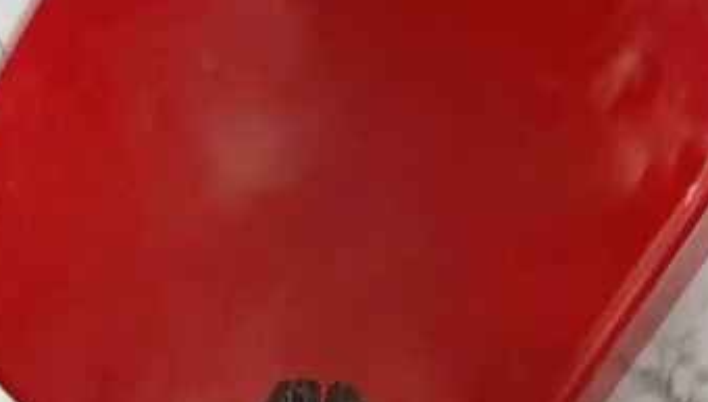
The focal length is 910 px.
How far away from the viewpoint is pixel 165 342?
21.6 centimetres

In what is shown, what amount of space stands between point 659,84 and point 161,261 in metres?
0.120

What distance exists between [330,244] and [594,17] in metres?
0.074

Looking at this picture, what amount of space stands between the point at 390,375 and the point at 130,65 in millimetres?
105

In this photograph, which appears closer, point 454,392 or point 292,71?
point 454,392

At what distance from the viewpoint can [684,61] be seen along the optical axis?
0.181 meters

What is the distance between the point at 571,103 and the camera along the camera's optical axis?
18.8 cm

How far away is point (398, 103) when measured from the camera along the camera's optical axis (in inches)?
8.01

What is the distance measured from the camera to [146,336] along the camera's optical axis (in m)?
0.219

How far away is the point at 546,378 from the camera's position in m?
0.179

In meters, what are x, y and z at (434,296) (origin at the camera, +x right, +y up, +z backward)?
(0.017, -0.021, -0.192)

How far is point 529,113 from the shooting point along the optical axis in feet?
0.628

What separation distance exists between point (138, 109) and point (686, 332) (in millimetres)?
153

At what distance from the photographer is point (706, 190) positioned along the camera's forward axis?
17.5cm

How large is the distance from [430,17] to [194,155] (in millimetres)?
65

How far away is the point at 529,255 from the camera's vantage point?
186mm

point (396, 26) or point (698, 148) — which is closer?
point (698, 148)

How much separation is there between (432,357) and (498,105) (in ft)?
0.181

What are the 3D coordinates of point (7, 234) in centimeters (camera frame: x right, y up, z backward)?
(-9.3, -0.9, -24.2)

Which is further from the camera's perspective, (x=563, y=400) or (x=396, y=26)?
(x=396, y=26)

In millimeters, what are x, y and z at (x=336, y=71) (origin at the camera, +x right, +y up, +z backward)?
(-4, 29, -211)
